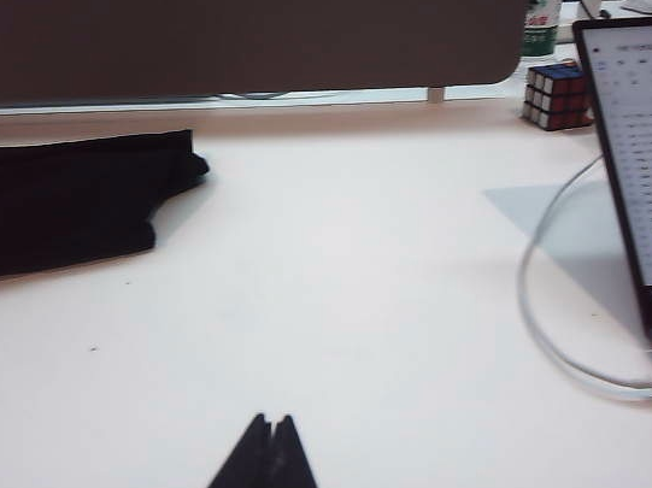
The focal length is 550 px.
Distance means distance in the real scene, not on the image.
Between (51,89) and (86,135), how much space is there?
130 mm

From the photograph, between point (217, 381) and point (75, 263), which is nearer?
point (217, 381)

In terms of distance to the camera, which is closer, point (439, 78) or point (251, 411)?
point (251, 411)

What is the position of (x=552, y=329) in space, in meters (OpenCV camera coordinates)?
(0.141, 0.053, 0.344)

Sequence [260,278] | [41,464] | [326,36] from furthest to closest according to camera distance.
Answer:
[326,36]
[260,278]
[41,464]

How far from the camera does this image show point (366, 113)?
2.306ft

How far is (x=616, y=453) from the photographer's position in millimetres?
267

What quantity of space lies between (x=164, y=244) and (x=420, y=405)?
9.93 inches

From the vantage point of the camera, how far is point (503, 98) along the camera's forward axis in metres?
0.734

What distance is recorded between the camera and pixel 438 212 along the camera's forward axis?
18.67 inches

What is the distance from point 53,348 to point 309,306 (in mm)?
162

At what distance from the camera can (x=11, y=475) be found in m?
0.270

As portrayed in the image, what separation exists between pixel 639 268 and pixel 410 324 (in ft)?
0.462

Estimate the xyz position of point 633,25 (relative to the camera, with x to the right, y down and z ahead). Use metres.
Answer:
(0.207, -0.147, 0.365)

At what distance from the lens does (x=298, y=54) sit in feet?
2.284

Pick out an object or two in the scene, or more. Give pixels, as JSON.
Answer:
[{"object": "white cable", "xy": [524, 295]}]

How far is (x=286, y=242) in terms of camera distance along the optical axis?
0.443 metres

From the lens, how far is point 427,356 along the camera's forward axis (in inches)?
12.93
